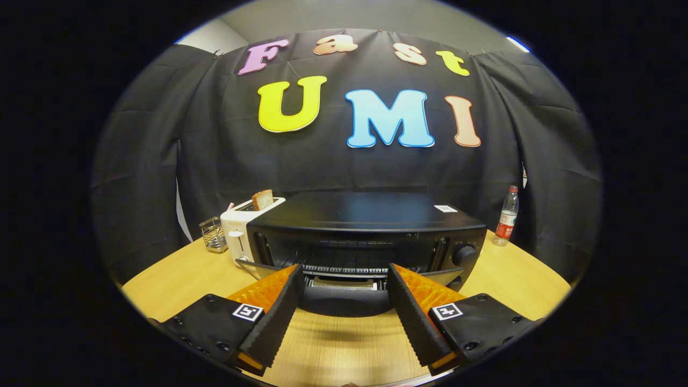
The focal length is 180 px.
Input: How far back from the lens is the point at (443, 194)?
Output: 663 mm.
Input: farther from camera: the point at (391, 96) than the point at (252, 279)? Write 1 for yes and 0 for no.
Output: 1
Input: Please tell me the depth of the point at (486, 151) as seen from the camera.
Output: 621 mm.
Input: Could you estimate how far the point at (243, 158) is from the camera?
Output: 626 mm.
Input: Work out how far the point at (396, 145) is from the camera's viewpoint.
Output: 627 mm.
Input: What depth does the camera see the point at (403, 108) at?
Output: 597 mm.
